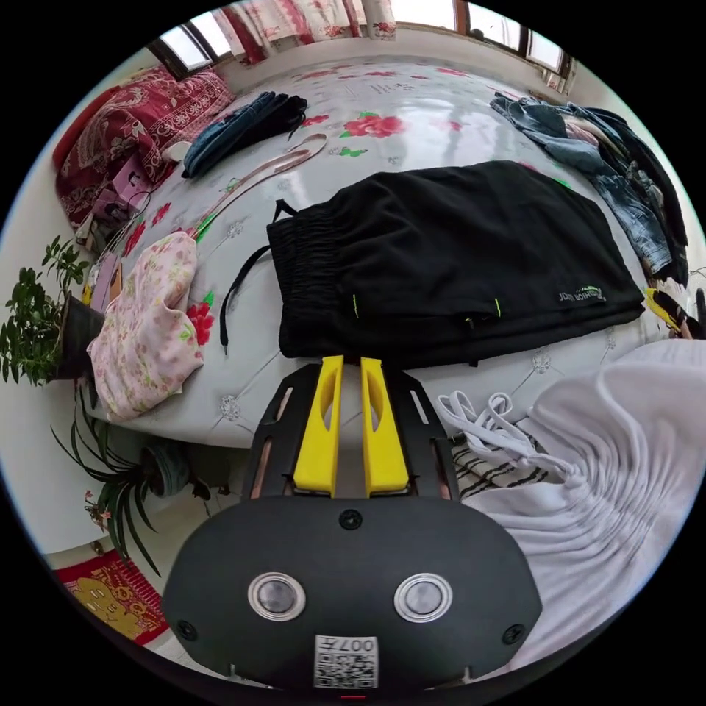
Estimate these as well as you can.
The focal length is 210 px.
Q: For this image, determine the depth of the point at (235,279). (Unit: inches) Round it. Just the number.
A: 11
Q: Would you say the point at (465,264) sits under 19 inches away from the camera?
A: yes
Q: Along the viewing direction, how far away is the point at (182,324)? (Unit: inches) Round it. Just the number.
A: 10
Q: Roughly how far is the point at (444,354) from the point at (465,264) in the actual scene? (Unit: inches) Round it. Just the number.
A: 4
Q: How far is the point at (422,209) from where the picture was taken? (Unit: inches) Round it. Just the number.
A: 8
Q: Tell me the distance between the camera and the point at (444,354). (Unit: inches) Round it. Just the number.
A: 8
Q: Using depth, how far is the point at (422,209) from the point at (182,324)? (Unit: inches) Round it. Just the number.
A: 15
